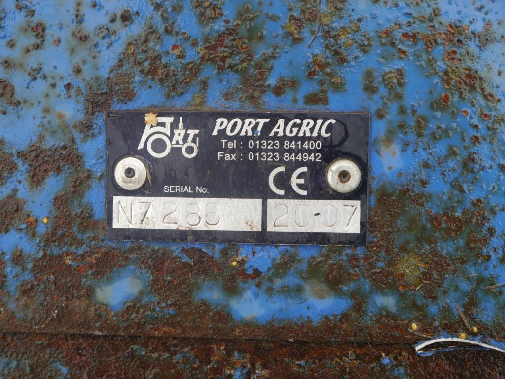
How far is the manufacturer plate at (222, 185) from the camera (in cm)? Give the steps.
Edges: (106, 174), (368, 179)
True span ≈ 7.6 cm
Span in pixels = √((368 - 106)² + (179 - 174)²) = 262 px
Focal length ≈ 730 px
Depth = focal length · true span / span in pixels = 730 · 7.6 / 262 = 21.2 cm
